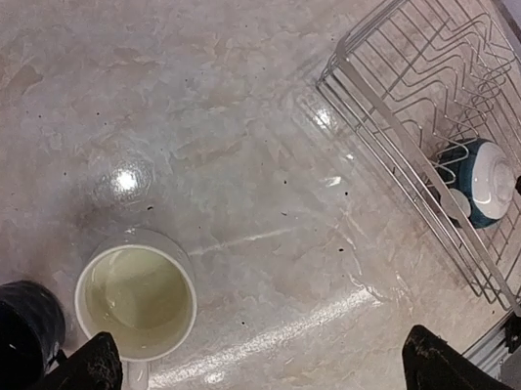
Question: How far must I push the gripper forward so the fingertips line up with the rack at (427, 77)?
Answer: 378 mm.

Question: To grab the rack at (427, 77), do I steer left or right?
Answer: The rack at (427, 77)? right.

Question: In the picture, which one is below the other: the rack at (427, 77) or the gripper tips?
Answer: The gripper tips appear below the rack at (427, 77) in the picture.

